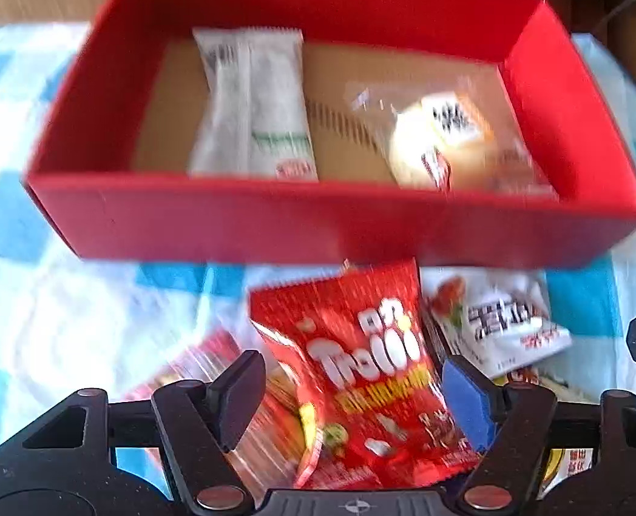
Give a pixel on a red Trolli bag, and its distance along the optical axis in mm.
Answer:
(371, 354), 185 mm

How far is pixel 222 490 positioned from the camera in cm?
6.3

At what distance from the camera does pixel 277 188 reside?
0.16 m

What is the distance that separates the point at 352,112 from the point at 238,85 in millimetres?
75

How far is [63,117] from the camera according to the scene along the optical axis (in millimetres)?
172

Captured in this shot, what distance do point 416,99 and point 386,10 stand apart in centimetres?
8.5

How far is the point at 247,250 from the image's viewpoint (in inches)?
7.98

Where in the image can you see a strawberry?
(498,324)

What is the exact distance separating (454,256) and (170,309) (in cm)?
13.9

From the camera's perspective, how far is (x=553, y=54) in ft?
0.83

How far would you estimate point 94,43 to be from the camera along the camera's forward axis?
0.19 metres

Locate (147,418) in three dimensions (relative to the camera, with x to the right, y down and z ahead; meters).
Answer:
(-0.038, 0.035, 0.090)

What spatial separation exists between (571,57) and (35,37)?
395 millimetres

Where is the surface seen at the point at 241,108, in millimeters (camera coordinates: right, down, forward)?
(-42, -80, 232)

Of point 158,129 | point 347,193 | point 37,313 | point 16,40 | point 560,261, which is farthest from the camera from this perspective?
point 16,40

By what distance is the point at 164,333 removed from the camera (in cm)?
20.2

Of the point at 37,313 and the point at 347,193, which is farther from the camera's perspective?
the point at 37,313

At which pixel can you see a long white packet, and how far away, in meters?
(255, 111), 0.237 meters

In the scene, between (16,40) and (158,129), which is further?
(16,40)

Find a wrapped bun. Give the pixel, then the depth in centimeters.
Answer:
(437, 136), 21.5 centimeters

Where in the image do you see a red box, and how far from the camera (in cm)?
(334, 221), 18.0 cm

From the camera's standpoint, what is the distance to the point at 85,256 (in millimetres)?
206
